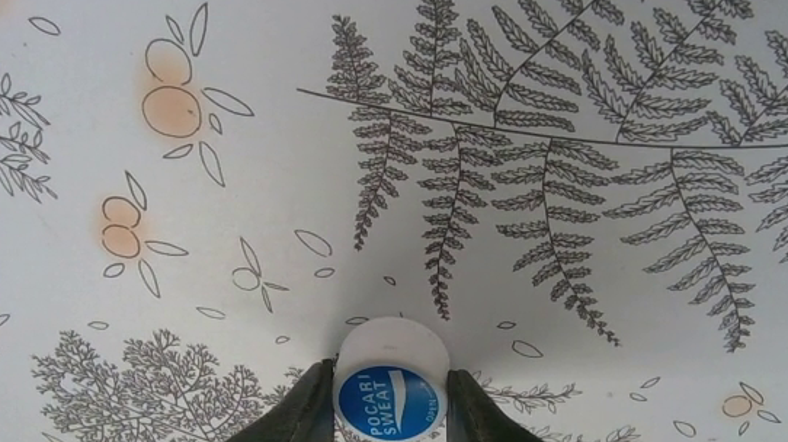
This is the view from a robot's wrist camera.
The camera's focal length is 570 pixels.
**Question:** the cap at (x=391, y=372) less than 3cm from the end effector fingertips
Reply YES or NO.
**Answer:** YES

